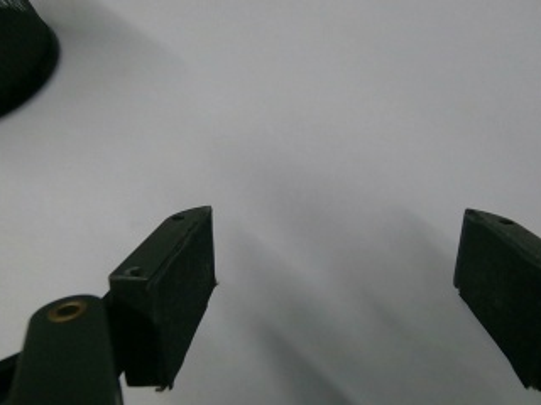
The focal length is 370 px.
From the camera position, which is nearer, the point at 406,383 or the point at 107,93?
the point at 406,383

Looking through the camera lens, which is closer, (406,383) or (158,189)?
(406,383)

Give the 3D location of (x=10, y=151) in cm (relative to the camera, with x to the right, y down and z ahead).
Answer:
(-11.2, -2.2, 16.7)

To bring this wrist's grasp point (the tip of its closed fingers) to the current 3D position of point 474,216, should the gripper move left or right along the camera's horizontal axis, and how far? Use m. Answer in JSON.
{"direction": "right", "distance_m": 0.032}

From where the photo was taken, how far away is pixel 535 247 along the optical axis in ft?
0.23

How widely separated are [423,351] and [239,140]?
0.11 m

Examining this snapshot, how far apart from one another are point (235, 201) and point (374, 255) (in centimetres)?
5.7

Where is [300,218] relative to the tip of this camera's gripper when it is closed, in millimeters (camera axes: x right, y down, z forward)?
(-6, 0, 31)

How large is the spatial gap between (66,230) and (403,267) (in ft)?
0.42

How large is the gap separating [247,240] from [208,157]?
0.137 feet

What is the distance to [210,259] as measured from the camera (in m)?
0.09

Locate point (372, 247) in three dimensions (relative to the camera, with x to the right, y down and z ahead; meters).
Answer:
(0.038, 0.017, 0.134)

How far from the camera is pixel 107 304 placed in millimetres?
65

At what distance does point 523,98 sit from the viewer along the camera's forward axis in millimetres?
162

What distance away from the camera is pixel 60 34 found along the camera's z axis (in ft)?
0.66

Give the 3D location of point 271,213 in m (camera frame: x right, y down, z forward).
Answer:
(0.001, 0.004, 0.144)

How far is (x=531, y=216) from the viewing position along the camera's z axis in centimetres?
13.5

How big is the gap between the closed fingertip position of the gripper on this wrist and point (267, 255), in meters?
0.03

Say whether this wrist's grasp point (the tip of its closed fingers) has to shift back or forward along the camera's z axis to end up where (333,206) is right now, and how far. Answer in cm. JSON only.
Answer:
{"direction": "forward", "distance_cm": 3.2}

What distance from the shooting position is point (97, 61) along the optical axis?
190 mm

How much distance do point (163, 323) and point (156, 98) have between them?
0.13 metres

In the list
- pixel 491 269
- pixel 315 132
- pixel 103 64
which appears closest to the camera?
pixel 491 269

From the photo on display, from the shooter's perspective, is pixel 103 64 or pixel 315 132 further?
pixel 103 64

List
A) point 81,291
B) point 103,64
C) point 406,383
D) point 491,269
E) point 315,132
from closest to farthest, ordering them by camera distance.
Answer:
point 491,269
point 406,383
point 81,291
point 315,132
point 103,64

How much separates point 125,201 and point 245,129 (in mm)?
58

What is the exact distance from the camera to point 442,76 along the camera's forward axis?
171 millimetres

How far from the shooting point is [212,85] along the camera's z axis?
0.18 meters
